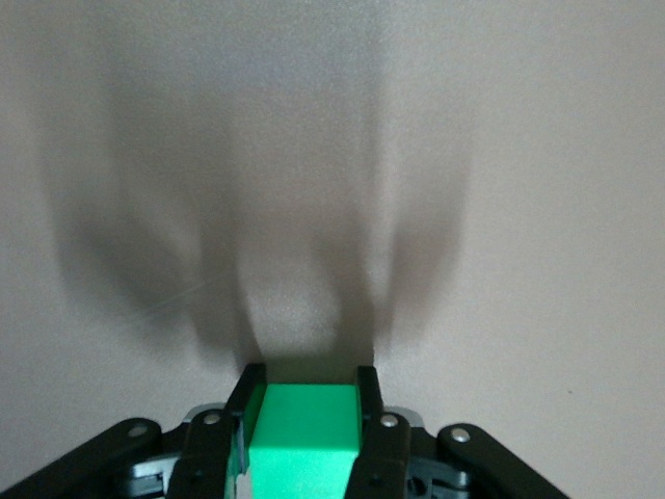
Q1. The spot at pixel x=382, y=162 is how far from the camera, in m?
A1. Roughly 0.136 m.

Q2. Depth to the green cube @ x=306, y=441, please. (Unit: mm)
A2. Roughly 121 mm.

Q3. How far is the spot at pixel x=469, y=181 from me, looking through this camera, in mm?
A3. Roughly 140 mm.

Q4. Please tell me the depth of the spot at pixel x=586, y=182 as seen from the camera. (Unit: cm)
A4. Roughly 14.2 cm.

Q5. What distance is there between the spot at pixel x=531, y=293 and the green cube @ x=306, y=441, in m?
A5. Roughly 0.099 m.

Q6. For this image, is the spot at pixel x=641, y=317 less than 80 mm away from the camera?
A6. Nope.

